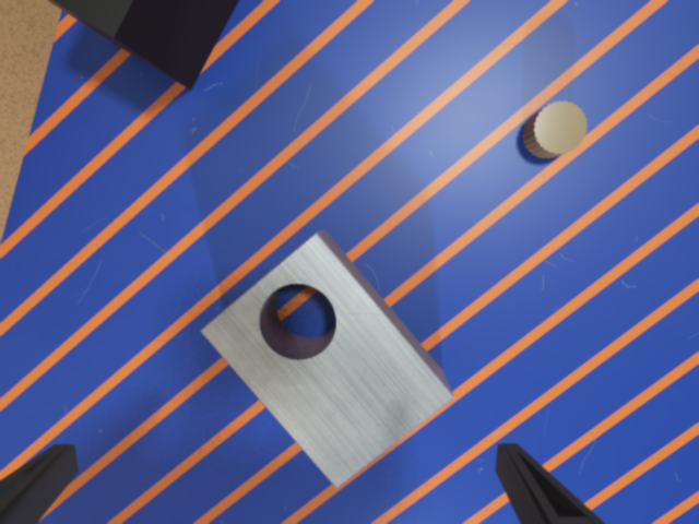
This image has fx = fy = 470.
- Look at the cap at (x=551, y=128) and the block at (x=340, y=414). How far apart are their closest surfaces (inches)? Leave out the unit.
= 3.3
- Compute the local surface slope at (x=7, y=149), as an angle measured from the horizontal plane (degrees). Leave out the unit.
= 73
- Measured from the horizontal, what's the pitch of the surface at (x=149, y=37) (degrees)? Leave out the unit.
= 90
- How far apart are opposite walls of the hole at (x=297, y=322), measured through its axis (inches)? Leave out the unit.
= 1.1
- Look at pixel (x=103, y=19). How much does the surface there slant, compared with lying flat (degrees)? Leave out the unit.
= 0
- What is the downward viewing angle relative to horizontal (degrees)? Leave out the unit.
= 83
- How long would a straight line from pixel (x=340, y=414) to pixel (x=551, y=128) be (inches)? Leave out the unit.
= 5.1
